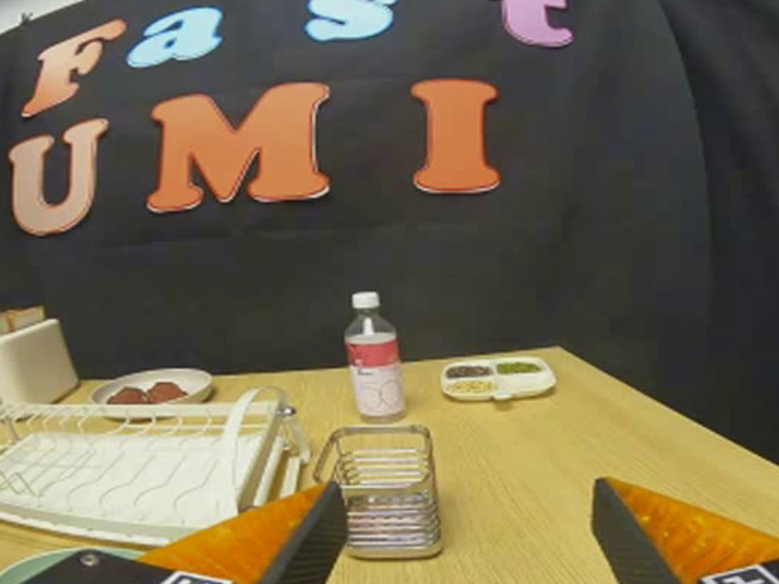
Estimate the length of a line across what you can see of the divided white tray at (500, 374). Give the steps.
Real span: about 15.9 cm
Opposite edges: (442, 379), (557, 379)
Span in the image = 557 - 442 = 115 px
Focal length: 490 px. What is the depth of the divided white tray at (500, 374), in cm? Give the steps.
Distance = focal length * real span / span in the image = 490 * 15.9 / 115 = 67.7 cm
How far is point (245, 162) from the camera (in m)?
0.770
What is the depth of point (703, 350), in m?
0.912
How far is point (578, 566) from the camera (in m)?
0.277
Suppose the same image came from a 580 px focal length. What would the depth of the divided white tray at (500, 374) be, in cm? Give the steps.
Distance = focal length * real span / span in the image = 580 * 15.9 / 115 = 80.2 cm
